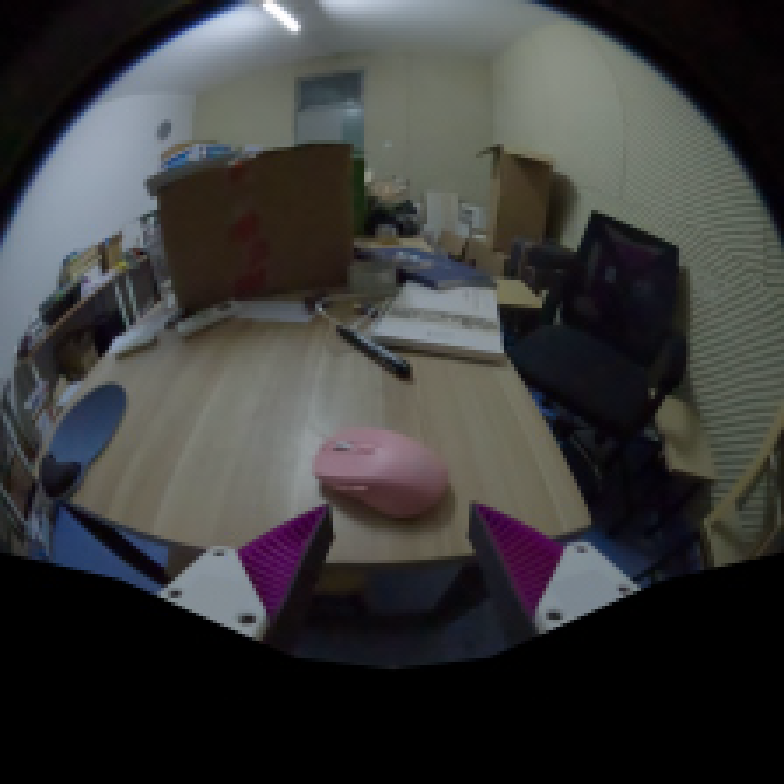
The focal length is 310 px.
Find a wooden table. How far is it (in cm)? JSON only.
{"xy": [211, 421], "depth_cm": 29.9}
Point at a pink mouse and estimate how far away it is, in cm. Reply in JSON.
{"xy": [383, 470], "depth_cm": 21.6}
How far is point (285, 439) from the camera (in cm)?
28.3
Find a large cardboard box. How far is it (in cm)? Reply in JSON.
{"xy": [257, 222], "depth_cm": 48.3}
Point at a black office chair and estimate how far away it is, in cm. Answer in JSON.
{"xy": [617, 323], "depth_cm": 93.1}
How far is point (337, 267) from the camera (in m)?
0.585
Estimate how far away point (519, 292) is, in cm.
147.6
